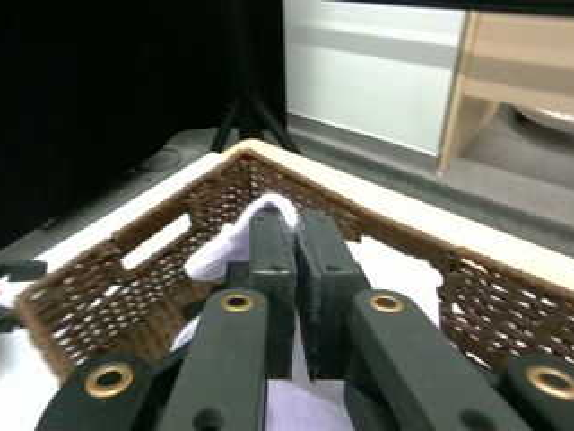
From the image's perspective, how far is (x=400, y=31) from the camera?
1367 millimetres

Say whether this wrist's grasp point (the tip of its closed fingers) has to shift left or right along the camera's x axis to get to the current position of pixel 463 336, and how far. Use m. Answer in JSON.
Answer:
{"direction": "right", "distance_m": 0.144}

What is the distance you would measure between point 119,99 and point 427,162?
4.095 ft

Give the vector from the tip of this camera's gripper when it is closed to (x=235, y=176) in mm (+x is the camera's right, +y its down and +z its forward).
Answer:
(-55, -48, 306)

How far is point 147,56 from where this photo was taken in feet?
5.01

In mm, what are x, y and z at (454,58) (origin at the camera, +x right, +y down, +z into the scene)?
(545, -513, 1315)

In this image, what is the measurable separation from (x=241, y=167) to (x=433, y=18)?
3.814 ft

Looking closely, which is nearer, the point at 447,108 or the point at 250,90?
the point at 447,108

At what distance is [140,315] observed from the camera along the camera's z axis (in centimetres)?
39.1

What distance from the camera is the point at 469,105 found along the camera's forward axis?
59.06 inches

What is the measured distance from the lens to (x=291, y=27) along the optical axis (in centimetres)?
162.1

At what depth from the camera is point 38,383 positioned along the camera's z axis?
0.35 meters

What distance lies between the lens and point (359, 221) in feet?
1.15

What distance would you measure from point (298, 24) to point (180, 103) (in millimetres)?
645

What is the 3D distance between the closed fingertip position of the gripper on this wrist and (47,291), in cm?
27.1

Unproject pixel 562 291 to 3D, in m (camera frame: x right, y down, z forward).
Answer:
(0.176, 0.049, 0.263)

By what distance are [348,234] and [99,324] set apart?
0.25 metres

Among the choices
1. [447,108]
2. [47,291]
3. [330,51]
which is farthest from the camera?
[330,51]

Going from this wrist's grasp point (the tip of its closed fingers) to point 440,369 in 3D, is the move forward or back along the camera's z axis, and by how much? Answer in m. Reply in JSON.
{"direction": "back", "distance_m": 0.058}

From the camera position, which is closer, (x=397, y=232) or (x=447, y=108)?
(x=397, y=232)

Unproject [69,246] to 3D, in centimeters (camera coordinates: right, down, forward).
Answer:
(-29.7, 4.3, 50.8)

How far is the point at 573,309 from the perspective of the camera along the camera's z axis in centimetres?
26.4

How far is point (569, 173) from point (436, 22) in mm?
765

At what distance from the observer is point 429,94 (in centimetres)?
143.6

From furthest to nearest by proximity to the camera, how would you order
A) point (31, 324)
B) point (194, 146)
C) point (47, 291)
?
point (194, 146), point (47, 291), point (31, 324)

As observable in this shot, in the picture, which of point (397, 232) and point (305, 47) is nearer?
point (397, 232)

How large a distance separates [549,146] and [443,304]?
5.451 ft
